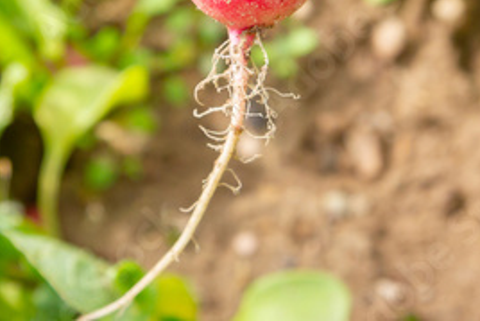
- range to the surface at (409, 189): 30.9 centimetres
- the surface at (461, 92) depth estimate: 32.0 centimetres
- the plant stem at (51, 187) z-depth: 31.8 centimetres
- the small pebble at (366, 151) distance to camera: 31.4 centimetres
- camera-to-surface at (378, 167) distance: 31.2 centimetres
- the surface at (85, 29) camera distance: 35.8 centimetres
